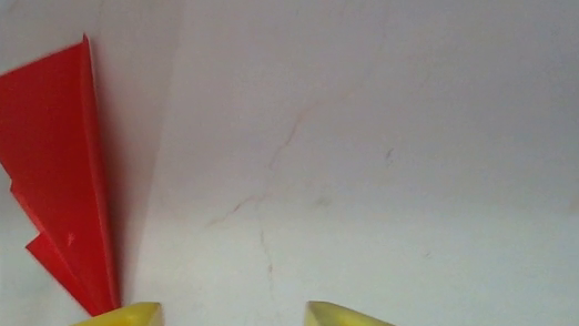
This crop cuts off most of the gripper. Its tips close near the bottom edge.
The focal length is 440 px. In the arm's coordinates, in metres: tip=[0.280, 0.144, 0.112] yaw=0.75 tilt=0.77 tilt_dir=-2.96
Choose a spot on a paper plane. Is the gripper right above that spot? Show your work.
Paper plane: at (54, 158)
Spot straight below the gripper: (397, 237)
Gap right in the picture ≈ -0.200 m
Gap up in the picture ≈ 0.025 m
Picture right, in the arm's axes = (cos(yaw), sin(yaw)) = (cos(0.75), sin(0.75)) = (0.732, 0.682)
Picture up, in the arm's axes = (-sin(yaw), cos(yaw)) = (-0.682, 0.732)
Move = gap right * picture right + gap up * picture up = -0.200 * (0.732, 0.682) + 0.025 * (-0.682, 0.732) = (-0.163, -0.118) m
New position = tip + move = (0.280, 0.144) + (-0.163, -0.118) = (0.117, 0.026) m
Distance to move = sqrt((-0.163)^2 + (-0.118)^2) = 0.201 m
Lined up (within 0.02 m)? 0.201 >= 0.02, so no
